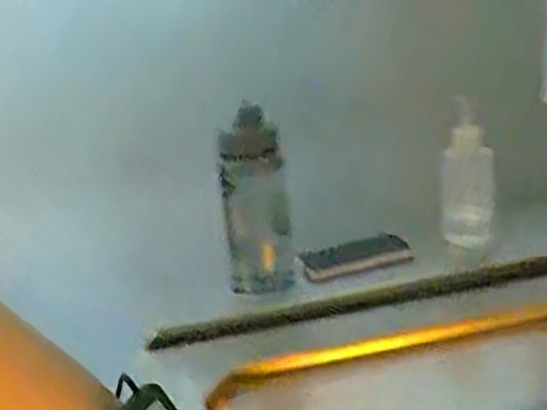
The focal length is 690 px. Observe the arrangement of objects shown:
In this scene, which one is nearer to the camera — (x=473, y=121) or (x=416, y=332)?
(x=416, y=332)

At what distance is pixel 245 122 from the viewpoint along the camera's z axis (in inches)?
33.90

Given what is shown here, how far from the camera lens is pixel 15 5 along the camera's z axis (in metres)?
1.172

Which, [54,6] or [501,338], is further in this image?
[54,6]

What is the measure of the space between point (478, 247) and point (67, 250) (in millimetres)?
650

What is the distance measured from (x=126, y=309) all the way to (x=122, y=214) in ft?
0.516

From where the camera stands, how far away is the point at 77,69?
3.670ft

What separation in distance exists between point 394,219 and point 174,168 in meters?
0.393

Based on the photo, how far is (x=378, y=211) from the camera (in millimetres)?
1201

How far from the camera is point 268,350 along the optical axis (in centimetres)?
81.7

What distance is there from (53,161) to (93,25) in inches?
9.21

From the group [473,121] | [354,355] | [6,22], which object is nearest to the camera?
[354,355]

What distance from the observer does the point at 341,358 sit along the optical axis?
0.811 m

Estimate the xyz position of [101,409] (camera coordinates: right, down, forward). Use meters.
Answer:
(-0.092, 0.109, 0.368)

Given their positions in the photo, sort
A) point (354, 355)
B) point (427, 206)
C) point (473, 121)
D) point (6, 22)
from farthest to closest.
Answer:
point (6, 22) > point (427, 206) > point (473, 121) > point (354, 355)

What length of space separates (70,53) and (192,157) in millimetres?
331

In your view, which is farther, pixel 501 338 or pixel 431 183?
pixel 431 183

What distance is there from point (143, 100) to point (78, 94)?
0.531 feet

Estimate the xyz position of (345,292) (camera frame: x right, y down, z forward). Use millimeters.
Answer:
(94, 115, 915)

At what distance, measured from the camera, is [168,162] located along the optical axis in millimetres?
1002

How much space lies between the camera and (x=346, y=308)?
3.003 ft

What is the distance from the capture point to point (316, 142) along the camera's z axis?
138.3cm

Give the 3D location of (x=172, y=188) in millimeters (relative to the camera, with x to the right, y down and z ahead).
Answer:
(-148, -24, 1010)
